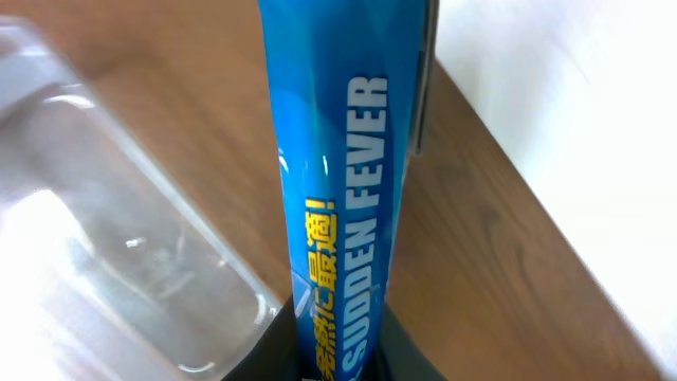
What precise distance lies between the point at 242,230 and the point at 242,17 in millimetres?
218

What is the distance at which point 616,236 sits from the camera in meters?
0.392

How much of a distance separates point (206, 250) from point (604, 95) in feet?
1.254

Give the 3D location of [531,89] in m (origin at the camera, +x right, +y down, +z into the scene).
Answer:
(0.188, -0.095, 0.326)

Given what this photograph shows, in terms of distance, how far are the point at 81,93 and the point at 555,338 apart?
0.663m

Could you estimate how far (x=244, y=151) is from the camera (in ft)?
1.163

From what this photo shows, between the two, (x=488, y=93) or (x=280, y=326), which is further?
(x=488, y=93)

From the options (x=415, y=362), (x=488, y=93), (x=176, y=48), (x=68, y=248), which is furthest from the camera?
(x=488, y=93)

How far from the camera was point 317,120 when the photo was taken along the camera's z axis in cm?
5.2

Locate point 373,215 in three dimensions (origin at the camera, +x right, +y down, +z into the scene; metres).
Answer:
(0.007, 0.005, 0.059)

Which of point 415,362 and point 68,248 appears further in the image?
point 68,248

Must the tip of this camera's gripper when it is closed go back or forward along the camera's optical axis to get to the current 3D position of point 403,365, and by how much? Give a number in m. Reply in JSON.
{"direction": "back", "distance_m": 0.037}

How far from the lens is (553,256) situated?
0.498 metres

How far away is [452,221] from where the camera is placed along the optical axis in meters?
0.438

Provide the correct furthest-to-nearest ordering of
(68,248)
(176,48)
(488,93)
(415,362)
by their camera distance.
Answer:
(488,93) → (176,48) → (68,248) → (415,362)

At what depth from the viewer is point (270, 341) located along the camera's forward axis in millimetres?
64

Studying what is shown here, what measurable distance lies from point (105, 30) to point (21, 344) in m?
0.287

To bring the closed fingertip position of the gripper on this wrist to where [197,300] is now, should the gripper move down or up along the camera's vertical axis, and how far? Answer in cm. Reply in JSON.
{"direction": "down", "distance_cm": 7.6}

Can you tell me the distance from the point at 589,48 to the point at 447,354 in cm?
37.0

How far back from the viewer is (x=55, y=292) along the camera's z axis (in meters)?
0.301

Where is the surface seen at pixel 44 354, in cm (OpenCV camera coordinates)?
(-25.6, 14.6, 30.0)

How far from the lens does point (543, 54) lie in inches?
11.54

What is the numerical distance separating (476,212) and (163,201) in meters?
0.372

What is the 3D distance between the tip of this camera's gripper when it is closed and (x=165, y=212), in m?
0.286

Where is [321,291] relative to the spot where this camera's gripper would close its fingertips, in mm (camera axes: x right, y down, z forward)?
(-2, -17, -35)

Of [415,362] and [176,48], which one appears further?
[176,48]

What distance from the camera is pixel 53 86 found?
30.0 centimetres
